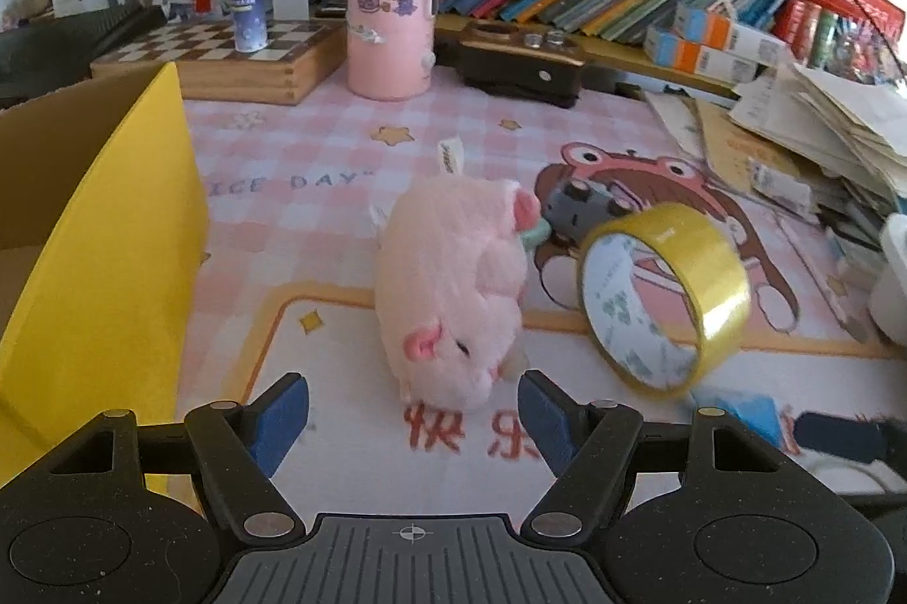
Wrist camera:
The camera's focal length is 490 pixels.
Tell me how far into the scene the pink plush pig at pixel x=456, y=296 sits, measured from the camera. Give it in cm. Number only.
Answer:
19.8
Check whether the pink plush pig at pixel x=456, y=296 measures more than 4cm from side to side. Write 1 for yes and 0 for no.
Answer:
1
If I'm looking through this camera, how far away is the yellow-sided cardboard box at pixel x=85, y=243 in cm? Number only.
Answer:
13.9
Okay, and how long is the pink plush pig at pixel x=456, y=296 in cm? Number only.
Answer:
10.3
